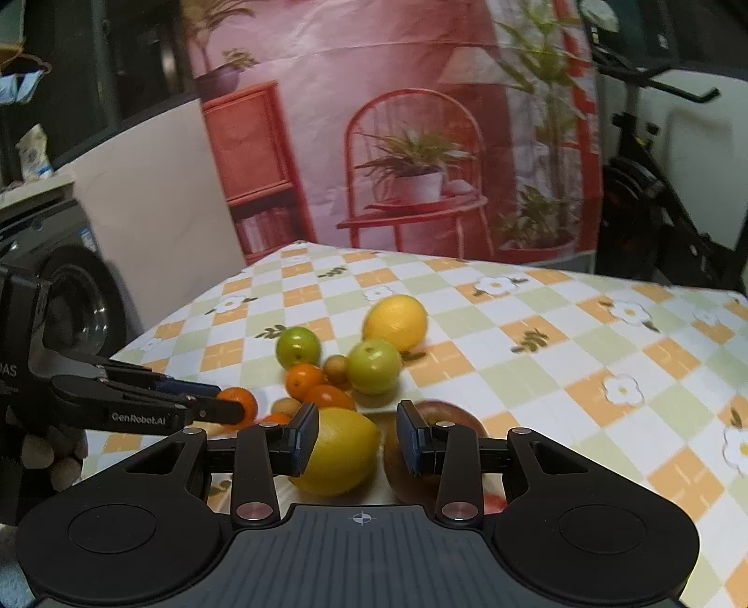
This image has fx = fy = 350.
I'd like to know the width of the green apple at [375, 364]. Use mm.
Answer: 44 millimetres or so.
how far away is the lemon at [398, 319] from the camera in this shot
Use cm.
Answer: About 31.4 centimetres.
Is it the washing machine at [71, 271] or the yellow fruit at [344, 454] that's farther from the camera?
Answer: I think the washing machine.
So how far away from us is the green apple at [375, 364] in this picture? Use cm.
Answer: The depth is 27.8 centimetres.
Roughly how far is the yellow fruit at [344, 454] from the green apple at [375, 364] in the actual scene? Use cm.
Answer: Looks like 9.9 centimetres.
